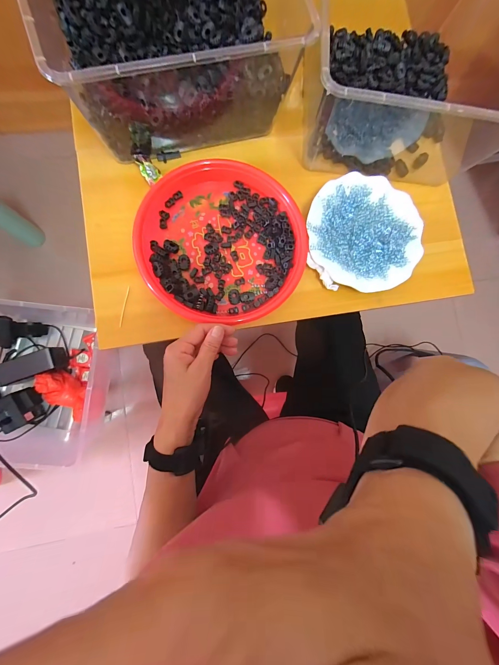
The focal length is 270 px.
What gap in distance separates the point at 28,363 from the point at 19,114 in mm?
890

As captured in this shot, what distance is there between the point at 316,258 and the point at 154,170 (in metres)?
0.27

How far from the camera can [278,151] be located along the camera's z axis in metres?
0.44

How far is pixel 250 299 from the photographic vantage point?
0.39 metres

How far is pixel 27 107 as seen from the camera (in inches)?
35.33

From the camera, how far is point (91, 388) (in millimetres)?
502

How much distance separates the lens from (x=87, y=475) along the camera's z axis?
0.71 m

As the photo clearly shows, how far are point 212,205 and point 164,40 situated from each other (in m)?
0.25

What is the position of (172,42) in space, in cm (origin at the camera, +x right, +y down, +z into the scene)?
(-11.6, -43.5, 40.0)

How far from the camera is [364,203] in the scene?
16.54 inches

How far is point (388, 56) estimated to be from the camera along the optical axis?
44.5cm

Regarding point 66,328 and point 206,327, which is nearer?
point 206,327

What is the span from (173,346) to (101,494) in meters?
0.67

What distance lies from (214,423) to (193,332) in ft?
0.79

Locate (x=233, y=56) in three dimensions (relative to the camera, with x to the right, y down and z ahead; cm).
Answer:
(-1.7, -29.7, 28.7)

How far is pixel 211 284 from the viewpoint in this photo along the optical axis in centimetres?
39.4

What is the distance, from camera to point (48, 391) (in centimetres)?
56.3

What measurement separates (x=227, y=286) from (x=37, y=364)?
0.55m

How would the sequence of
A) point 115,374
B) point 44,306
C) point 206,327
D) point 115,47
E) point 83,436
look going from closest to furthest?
1. point 206,327
2. point 115,47
3. point 83,436
4. point 44,306
5. point 115,374

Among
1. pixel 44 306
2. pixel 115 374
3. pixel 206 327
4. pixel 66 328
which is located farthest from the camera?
pixel 115 374

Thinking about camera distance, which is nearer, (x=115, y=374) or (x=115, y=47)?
(x=115, y=47)

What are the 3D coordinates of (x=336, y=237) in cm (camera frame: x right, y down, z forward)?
(13.1, -14.3, 40.1)

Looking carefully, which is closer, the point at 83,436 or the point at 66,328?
the point at 83,436
